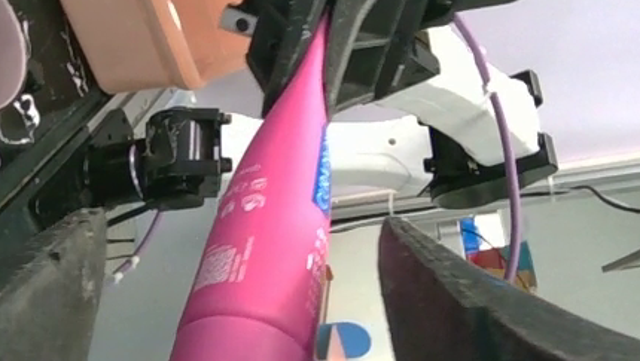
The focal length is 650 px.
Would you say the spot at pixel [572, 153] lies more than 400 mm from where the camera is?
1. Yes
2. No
1
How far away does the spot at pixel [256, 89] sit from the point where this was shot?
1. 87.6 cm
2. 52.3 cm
1
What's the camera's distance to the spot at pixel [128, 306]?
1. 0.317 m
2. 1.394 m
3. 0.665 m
3
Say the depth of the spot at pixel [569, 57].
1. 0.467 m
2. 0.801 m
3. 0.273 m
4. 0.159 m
2
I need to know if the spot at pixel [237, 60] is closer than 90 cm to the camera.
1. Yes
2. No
1
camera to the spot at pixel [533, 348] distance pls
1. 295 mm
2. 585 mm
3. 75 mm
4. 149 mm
3
